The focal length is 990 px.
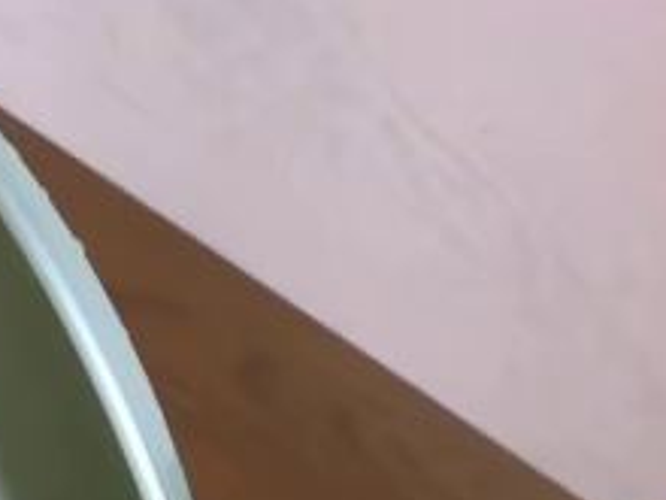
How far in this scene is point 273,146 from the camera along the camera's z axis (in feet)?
1.94

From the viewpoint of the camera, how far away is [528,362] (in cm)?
78.6

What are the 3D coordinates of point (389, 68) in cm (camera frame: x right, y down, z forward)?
(2.8, -9.9, 56.3)

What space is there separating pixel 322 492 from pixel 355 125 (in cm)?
22.4

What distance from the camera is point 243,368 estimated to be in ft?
1.99

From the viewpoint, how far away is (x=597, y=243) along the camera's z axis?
69.5 cm

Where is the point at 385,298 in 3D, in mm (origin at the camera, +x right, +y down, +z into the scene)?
(35, 36, 708)

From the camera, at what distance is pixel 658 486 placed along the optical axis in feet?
3.16

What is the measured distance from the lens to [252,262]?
0.66 m

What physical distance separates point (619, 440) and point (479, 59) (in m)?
0.46

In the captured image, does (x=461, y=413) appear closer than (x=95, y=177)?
No

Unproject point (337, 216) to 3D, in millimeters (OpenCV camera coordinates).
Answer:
(1, -20, 643)

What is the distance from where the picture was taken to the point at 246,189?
0.61 metres

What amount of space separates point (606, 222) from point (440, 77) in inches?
7.03

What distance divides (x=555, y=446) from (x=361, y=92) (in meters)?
0.44

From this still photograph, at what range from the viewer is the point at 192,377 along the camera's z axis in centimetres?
56.0

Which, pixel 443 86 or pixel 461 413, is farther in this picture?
pixel 461 413

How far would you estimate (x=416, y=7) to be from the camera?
53.8 cm

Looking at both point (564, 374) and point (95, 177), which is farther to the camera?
point (564, 374)

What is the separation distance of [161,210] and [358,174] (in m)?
0.12

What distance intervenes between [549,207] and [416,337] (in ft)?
0.48
